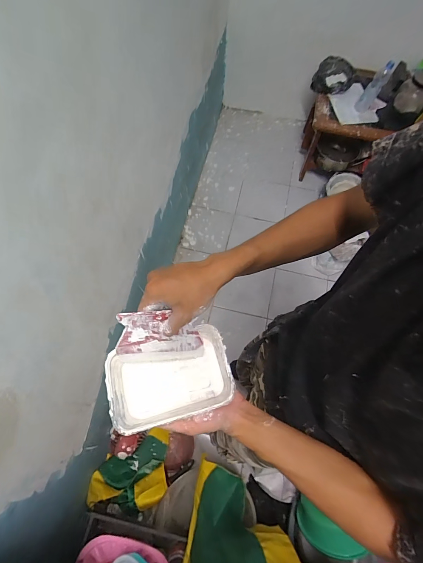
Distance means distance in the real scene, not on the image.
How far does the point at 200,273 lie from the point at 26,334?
383 millimetres

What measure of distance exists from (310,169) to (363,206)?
5.021ft

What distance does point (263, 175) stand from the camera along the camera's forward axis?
72.46 inches

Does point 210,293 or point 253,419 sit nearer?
point 210,293

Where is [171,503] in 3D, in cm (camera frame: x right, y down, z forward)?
(-12.8, 71.7, 92.2)

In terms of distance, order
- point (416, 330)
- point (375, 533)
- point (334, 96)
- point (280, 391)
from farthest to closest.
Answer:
point (334, 96) > point (280, 391) > point (375, 533) > point (416, 330)

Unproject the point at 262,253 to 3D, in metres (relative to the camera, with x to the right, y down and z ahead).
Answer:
(0.068, -0.037, 0.382)

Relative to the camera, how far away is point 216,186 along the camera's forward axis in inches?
69.97

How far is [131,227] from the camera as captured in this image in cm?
92.1

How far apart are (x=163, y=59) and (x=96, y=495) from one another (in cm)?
168.0

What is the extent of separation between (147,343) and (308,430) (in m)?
0.275

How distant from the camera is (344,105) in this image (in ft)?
5.065

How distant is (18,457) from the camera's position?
0.589 metres

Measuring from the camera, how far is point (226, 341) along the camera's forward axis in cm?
144.3

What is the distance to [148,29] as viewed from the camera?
1.004m

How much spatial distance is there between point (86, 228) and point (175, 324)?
38.0 centimetres

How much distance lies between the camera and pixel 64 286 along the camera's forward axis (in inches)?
23.96

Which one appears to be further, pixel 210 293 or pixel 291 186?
pixel 291 186

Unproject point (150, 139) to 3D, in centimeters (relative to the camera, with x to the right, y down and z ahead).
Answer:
(-21.9, -51.5, 103.4)

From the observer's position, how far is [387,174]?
299 mm

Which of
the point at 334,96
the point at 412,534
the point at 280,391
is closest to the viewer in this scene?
the point at 412,534

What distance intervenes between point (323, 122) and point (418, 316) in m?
1.566

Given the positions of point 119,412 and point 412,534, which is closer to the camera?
point 412,534
